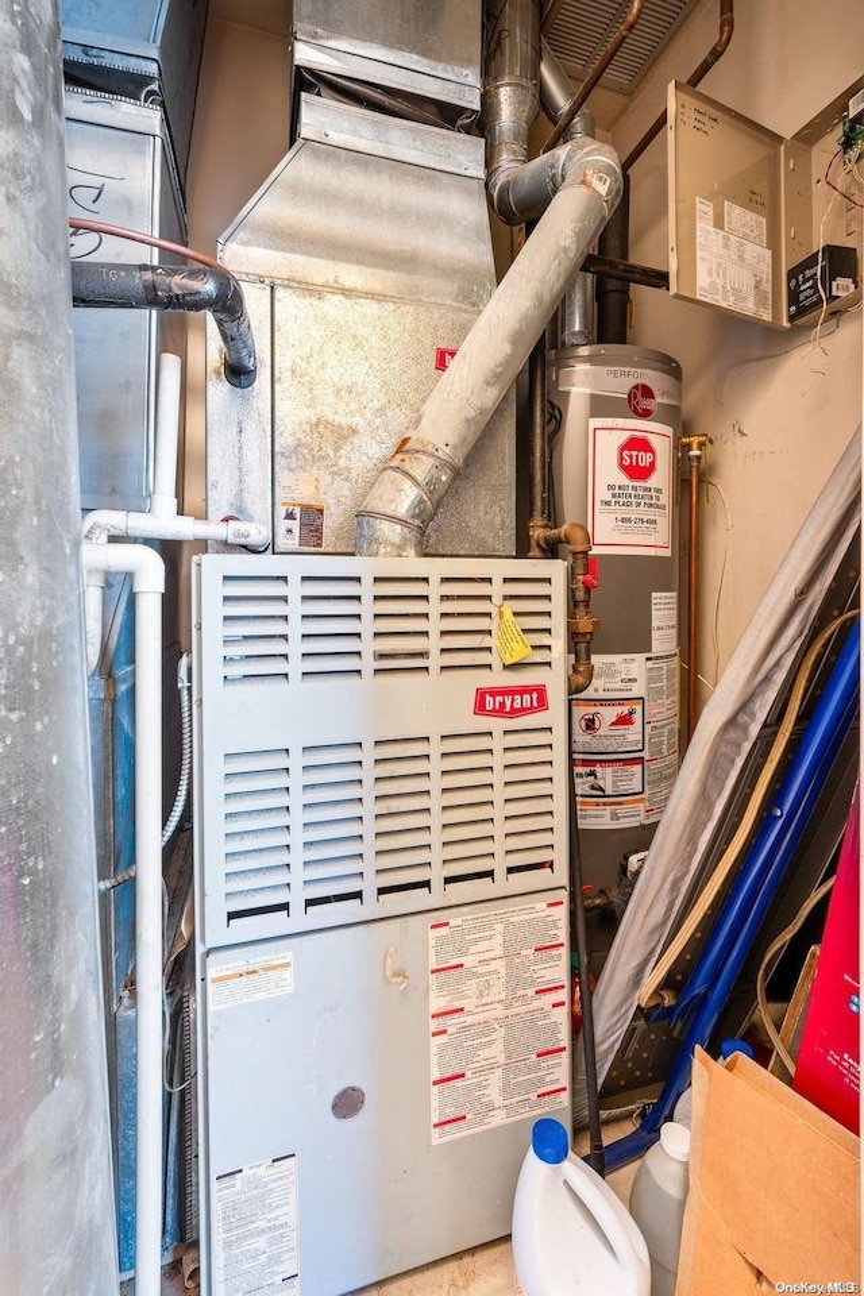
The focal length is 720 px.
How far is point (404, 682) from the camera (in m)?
0.994
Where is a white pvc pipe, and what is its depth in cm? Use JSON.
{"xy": [151, 532], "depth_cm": 98.2}
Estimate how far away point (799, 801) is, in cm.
111.5
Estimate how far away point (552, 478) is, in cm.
141.3
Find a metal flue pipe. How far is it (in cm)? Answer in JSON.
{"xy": [490, 350], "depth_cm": 111.9}
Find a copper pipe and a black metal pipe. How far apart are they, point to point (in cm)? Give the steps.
Copper pipe: at (694, 577), depth ≈ 162.7 cm
Black metal pipe: at (583, 965), depth ≈ 115.7 cm
Gap in the image plane ≈ 75.9 cm
Depth gap = 162.7 − 115.7 = 47.0 cm
Straight-line distance = √(gap in the image plane² + depth gap²) = √(75.9² + 47.0²) = 89.3 cm
